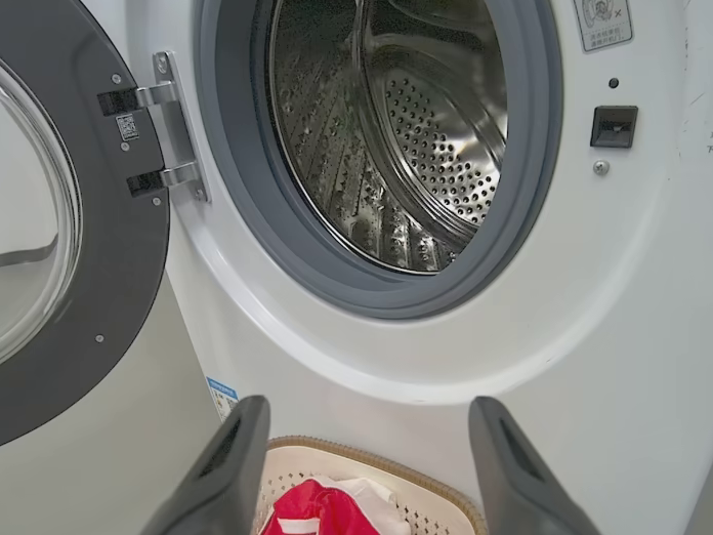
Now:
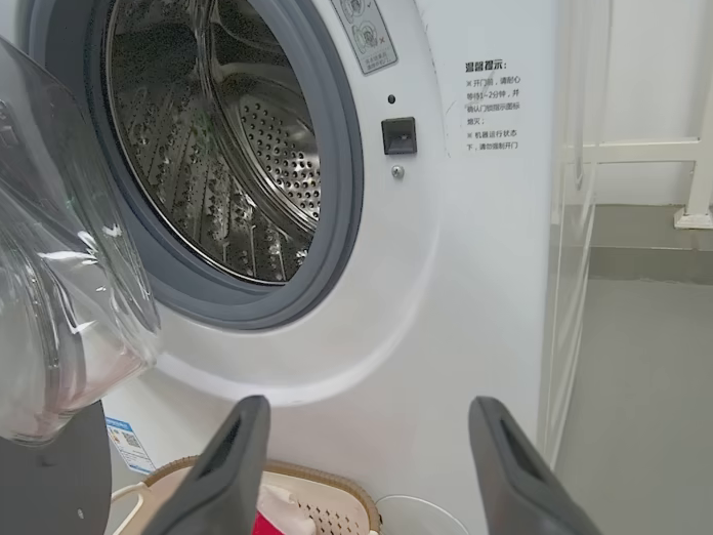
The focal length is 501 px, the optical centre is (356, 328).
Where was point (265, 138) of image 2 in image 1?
[407, 116]
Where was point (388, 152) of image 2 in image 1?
[595, 143]
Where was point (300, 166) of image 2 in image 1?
[440, 149]
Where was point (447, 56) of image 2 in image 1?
[705, 40]
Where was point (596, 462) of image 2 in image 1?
out of view
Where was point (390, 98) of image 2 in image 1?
[612, 82]
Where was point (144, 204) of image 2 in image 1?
[287, 174]
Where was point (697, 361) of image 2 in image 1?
out of view
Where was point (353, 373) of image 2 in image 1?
[491, 381]
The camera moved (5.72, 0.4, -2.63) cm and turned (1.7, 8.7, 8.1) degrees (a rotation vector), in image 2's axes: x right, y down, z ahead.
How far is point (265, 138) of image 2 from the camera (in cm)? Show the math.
Match in image 1: (407, 116)
Lens distortion: small
With the camera's turn undone = (407, 116) rotated by (-1.7, -8.7, -8.1) degrees = (302, 134)
Disparity in x = 302 - 265 = 37 px
Pixels from centre = 302 - 356 = -54 px
Depth = (focal length * move right - pixels from centre * move ahead) / disparity = (501 * 5.72 - (-54) * (-2.63)) / 37 = (2865.72 - 142.02) / 37 = 2723.7 / 37 = 73.6 cm
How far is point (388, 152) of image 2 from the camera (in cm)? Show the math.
Match in image 1: (595, 143)
Lens distortion: small
With the camera's turn undone = (595, 143) rotated by (-1.7, -8.7, -8.1) degrees = (481, 144)
Disparity in x = 481 - 388 = 93 px
Pixels from centre = 481 - 356 = 125 px
Depth = (focal length * move right - pixels from centre * move ahead) / disparity = (501 * 5.72 - 125 * (-2.63)) / 93 = (2865.72 - (-328.75)) / 93 = 3194.47 / 93 = 34.3 cm
